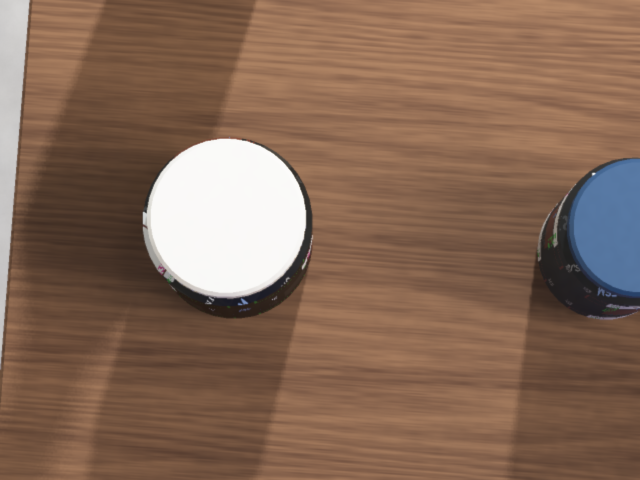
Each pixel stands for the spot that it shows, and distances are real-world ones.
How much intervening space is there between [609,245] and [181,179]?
0.697 ft

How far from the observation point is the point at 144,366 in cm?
131.1

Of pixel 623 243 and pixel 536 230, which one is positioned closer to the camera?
pixel 623 243

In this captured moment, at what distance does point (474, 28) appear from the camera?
52.29 inches

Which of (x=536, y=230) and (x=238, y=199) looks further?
(x=536, y=230)

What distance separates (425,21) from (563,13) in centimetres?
7.6

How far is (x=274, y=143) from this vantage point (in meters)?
1.322

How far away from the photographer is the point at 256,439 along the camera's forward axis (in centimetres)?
130.7

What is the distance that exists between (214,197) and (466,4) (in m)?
0.222

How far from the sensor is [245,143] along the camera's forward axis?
1.193 meters

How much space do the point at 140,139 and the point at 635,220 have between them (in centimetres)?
29.6

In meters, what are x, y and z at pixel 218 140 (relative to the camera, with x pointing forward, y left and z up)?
(1.194, 0.050, 0.049)

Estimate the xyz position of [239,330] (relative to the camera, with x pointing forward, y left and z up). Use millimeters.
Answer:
(1313, 44, -49)

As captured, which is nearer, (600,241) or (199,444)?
(600,241)

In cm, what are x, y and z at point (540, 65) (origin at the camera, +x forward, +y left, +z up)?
(132.6, -12.1, 9.6)

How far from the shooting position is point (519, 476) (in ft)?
4.283

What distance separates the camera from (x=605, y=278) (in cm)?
117.0

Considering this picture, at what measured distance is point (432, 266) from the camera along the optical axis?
1.316 metres

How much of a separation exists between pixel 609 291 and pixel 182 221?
0.212 meters

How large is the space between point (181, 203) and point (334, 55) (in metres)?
0.178

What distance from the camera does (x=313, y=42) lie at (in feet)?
4.355
